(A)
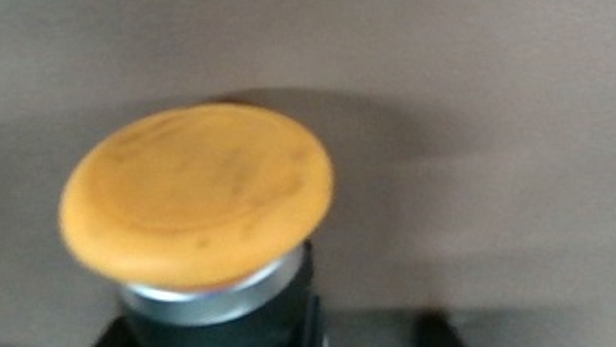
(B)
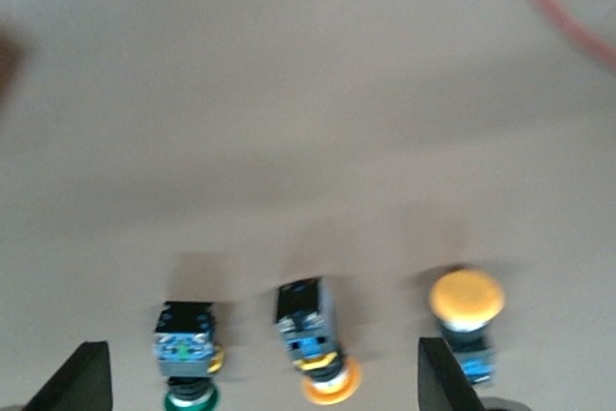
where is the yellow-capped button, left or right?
right

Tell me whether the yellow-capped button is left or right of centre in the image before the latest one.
left

